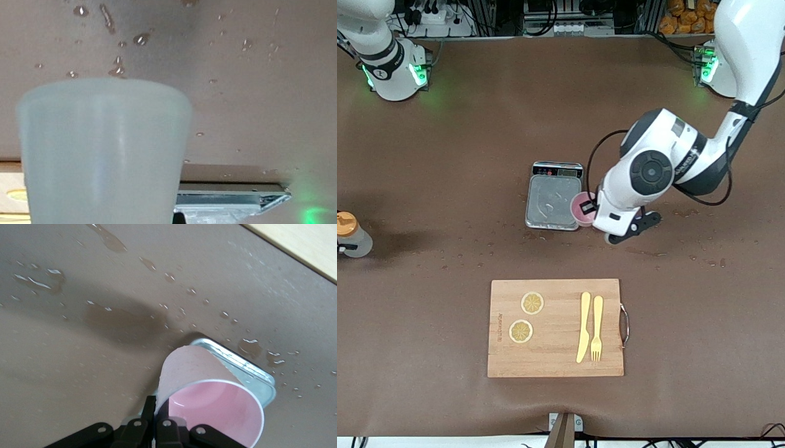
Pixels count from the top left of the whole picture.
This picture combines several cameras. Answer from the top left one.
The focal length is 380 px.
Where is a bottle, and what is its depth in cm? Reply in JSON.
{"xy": [105, 169], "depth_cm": 12.0}
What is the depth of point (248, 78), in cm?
31.8
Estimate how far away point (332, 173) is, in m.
0.557
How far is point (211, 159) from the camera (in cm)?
49.5
